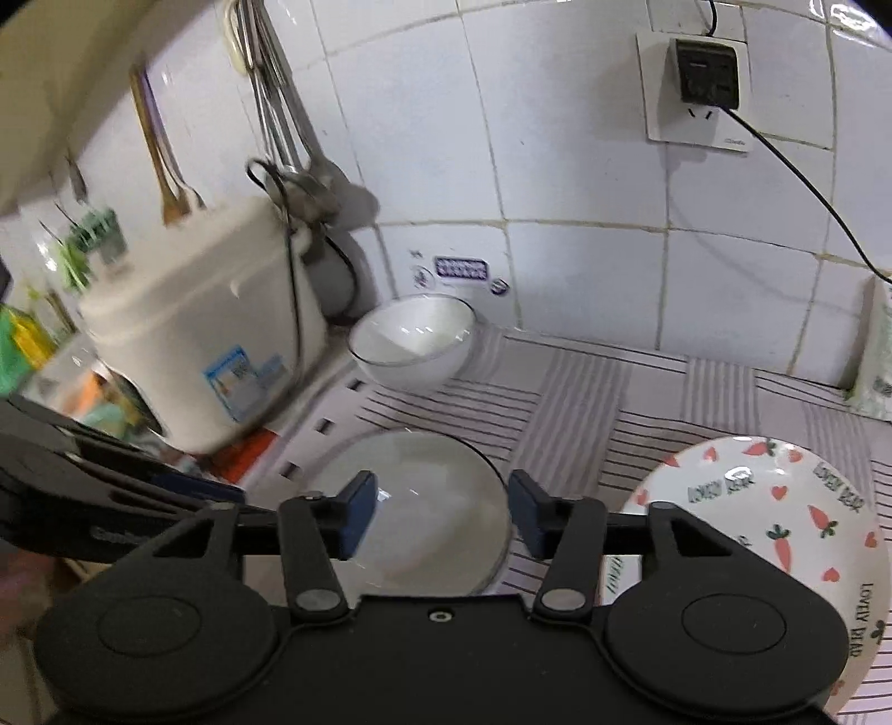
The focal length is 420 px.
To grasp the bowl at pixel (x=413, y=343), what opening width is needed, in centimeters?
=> roughly 11.6cm
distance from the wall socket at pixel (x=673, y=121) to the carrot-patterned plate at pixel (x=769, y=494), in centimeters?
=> roughly 27.2cm
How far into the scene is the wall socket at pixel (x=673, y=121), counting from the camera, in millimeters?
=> roughly 228mm
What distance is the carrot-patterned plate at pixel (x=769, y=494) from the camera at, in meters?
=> roughly 0.203m
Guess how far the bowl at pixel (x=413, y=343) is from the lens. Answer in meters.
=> roughly 0.434m
